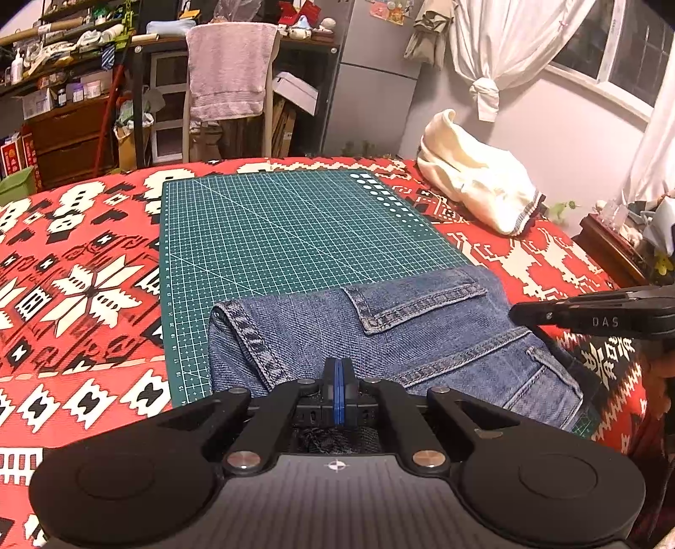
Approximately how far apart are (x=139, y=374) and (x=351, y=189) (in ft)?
1.108

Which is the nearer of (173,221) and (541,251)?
(173,221)

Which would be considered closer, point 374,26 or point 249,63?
point 249,63

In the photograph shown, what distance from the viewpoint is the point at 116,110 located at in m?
1.060

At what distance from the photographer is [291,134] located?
1.531 m

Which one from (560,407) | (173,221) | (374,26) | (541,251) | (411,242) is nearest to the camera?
(560,407)

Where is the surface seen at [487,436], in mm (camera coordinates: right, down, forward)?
(37, 35, 66)

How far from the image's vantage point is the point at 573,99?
82.8cm

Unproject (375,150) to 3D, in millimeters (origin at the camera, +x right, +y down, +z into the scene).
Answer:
(218, -830, 1659)

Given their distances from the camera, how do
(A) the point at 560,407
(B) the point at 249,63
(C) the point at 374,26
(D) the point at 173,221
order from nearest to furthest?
(A) the point at 560,407
(D) the point at 173,221
(B) the point at 249,63
(C) the point at 374,26

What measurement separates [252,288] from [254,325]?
0.071 meters

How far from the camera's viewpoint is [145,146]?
4.164 ft

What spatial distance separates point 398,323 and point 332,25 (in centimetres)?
166.4

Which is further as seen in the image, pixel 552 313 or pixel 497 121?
pixel 497 121

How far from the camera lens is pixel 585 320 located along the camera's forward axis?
0.164 m

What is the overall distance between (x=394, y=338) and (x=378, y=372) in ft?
0.093

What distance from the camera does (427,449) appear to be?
6.4cm

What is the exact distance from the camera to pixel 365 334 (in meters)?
0.187

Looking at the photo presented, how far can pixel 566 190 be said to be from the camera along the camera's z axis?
1.010 m

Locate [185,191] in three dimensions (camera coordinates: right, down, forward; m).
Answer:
(-0.184, -0.125, 0.334)

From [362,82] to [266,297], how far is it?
1.600 m

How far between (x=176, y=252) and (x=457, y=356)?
242 mm

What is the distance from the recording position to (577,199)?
974 mm
